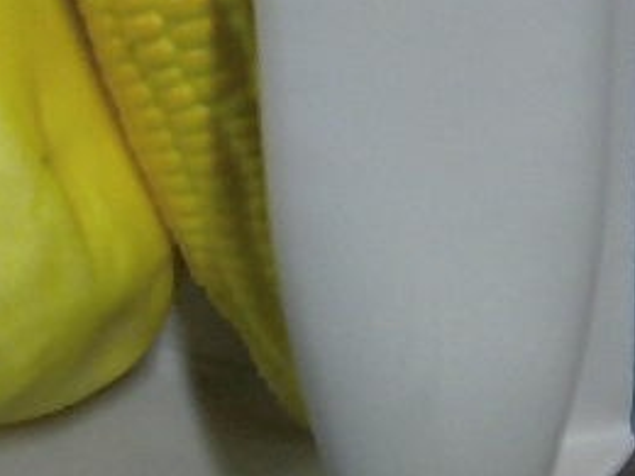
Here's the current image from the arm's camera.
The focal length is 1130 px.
- Report the depth value at the surface at (x=394, y=355). Use inches. Tell me briefly.
- The depth of the surface at (x=394, y=355) is 4.5 inches.
- Is the surface at (x=238, y=140) in front of the surface at (x=479, y=435), as seen from the camera?
- No
- From the surface at (x=394, y=355), how far is the surface at (x=479, y=435)? Use inches. Tell me briefly.
- From the surface at (x=394, y=355) to the surface at (x=479, y=435) it is 0.5 inches.
